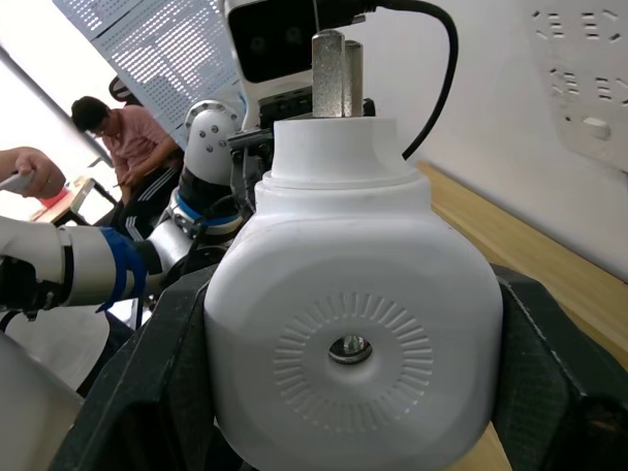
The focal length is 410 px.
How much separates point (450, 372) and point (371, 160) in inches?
1.66

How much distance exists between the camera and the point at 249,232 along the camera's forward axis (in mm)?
77

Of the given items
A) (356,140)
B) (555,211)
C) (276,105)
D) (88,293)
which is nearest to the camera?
(356,140)

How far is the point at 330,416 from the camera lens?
0.078 metres

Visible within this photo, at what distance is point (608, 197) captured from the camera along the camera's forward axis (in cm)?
34.5

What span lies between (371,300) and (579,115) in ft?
0.920

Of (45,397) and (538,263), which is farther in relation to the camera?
(538,263)

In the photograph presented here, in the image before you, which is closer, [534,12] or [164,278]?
[534,12]

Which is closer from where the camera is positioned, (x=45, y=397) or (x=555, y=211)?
(x=45, y=397)

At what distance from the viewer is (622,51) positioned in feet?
0.702

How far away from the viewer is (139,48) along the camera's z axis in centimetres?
129.0

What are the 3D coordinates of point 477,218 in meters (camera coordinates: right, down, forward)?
(0.226, -0.024, 0.560)

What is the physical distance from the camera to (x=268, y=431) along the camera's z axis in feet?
0.256

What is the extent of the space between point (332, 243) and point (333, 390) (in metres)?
0.029

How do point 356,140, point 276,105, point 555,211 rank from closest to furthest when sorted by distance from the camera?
point 356,140 < point 276,105 < point 555,211

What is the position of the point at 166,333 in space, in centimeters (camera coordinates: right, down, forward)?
(-2.5, 1.7, 6.8)

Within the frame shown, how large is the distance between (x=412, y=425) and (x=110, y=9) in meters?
1.493

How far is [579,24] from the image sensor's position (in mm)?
228

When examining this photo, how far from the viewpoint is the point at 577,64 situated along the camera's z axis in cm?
24.8

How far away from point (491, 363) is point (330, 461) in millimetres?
37

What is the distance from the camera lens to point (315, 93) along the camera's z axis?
0.082 meters

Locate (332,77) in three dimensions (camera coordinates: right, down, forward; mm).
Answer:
(4, -31, 79)

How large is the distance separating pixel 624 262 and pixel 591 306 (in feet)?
0.164
